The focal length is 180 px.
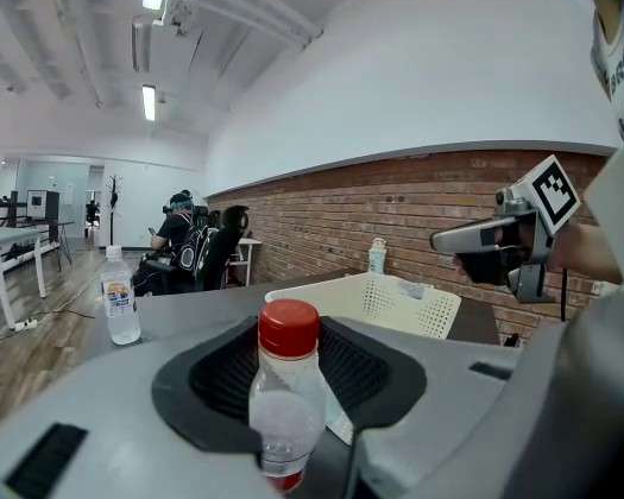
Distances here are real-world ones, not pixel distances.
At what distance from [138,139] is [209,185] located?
2.277 metres

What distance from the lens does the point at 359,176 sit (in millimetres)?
1113

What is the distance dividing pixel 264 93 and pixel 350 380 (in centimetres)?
266.0

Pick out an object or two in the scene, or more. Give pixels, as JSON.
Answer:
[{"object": "bottle", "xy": [287, 404]}]

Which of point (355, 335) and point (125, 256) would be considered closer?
point (355, 335)

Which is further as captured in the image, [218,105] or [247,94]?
[218,105]

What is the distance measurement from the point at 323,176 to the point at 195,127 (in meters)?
4.429

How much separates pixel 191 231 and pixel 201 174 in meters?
3.776

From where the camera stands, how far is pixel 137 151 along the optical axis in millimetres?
2651

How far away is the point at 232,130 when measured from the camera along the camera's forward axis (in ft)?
8.129

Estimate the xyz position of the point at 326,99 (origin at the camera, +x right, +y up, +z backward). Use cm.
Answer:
(14.0, 110.7, -108.0)

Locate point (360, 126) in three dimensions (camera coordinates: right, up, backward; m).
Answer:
(0.313, 0.726, -0.931)

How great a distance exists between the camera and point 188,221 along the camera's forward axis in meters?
1.292

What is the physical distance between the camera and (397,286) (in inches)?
18.78

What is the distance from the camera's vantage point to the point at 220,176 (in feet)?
9.327

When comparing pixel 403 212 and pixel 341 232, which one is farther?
pixel 341 232

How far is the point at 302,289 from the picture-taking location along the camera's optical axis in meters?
0.362

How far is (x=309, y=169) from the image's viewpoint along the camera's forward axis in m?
1.286
